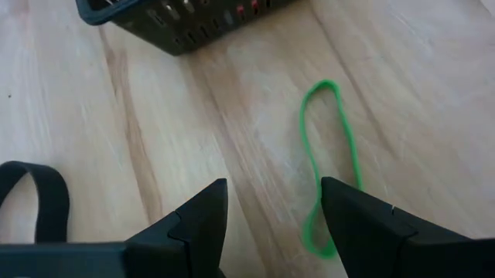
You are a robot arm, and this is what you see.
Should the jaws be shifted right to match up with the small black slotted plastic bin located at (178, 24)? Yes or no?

no

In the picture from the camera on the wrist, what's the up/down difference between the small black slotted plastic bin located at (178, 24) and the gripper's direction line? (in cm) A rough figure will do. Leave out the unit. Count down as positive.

-7

